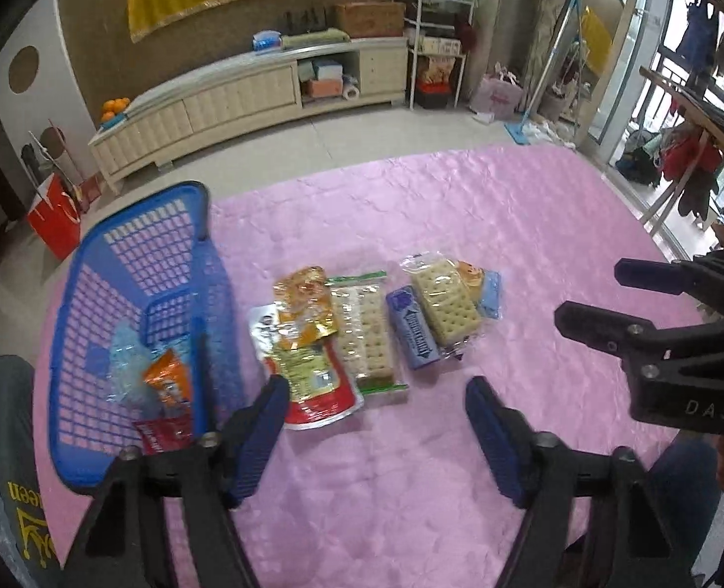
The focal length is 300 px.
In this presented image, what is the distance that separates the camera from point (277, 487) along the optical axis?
21.8 centimetres

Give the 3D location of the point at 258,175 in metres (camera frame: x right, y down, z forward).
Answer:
(-0.437, -0.495, 1.150)

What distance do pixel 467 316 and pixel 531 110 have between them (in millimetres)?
1901

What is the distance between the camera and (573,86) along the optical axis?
58.72 inches

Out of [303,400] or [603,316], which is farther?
[303,400]

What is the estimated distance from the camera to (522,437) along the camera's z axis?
0.234 feet

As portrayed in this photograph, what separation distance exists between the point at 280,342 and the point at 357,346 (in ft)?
0.25

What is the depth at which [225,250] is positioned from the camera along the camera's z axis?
0.36 meters

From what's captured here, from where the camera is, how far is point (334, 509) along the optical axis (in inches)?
8.23

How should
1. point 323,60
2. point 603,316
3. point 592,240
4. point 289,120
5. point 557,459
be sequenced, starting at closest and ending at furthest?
point 557,459, point 603,316, point 592,240, point 323,60, point 289,120

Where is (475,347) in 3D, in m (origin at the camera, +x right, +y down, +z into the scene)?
(0.114, 0.054, 0.286)

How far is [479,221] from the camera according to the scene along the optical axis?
38.0cm

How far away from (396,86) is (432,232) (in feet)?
4.76

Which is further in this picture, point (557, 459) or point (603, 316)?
point (603, 316)

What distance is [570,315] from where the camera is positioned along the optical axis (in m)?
0.11

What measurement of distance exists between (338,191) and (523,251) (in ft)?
0.88

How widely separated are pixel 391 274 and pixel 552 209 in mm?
299

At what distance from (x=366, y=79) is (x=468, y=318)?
59.98 inches

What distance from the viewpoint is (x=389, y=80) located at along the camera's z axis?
1.32m

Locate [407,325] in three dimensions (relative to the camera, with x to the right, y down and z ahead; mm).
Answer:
(42, 29, 276)

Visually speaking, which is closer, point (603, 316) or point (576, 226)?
point (603, 316)

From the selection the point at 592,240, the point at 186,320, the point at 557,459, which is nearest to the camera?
the point at 557,459

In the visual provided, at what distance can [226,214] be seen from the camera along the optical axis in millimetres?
397
